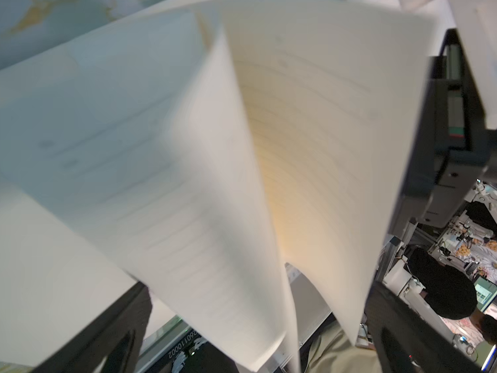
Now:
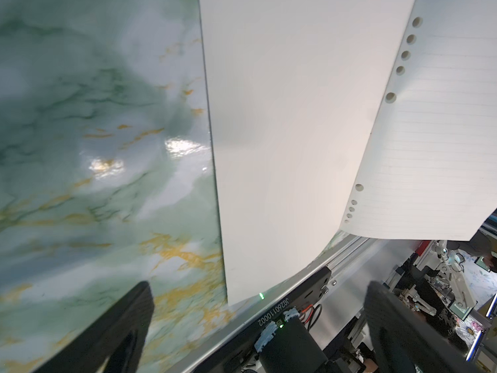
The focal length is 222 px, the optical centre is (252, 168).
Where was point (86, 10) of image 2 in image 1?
out of view
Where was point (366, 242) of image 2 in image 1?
hidden
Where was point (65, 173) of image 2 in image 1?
out of view
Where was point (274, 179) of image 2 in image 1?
[37, 285]
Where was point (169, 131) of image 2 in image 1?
out of view
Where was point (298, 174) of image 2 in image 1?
[79, 264]
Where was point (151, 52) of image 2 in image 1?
out of view
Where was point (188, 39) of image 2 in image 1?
out of view
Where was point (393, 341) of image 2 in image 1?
on the gripper
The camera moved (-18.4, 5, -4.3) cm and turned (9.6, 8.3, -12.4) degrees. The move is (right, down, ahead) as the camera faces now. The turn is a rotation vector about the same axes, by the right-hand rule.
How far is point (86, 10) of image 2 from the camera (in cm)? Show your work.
In image 1: out of view, so can't triangulate
Depth ~ 6.4 cm
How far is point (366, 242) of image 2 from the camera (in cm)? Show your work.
In image 1: hidden, so can't triangulate
Depth ~ 39.7 cm
